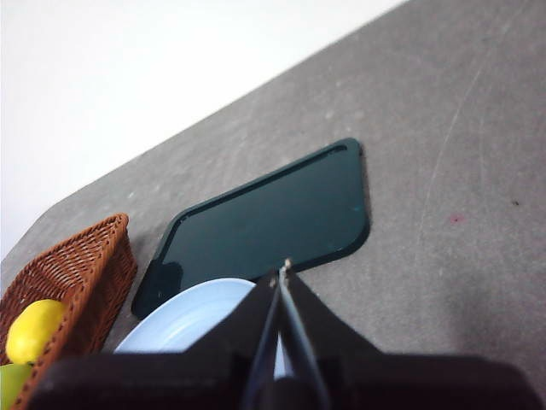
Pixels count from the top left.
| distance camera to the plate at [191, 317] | 328 millimeters |
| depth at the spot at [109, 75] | 795 millimeters |
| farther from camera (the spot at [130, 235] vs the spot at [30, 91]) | the spot at [30, 91] |
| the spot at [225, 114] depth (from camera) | 765 millimeters |
